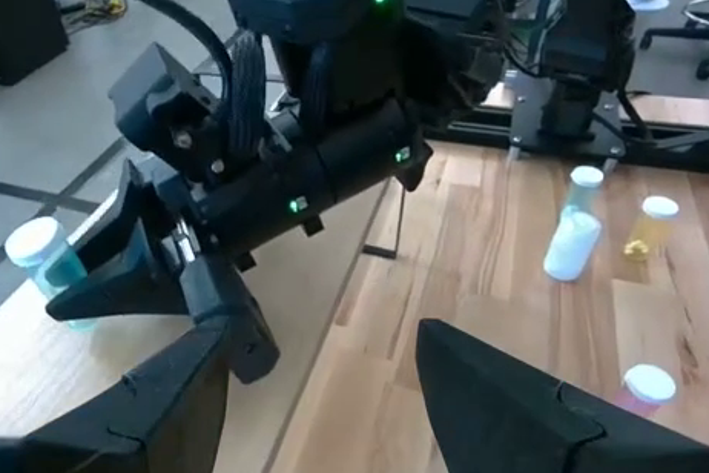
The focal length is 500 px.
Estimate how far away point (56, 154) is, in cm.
238.1
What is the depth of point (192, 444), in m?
0.076
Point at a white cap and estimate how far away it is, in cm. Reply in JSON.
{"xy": [649, 383], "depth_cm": 32.5}
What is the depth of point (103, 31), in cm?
349.2
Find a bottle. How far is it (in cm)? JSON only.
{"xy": [40, 251], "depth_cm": 22.8}
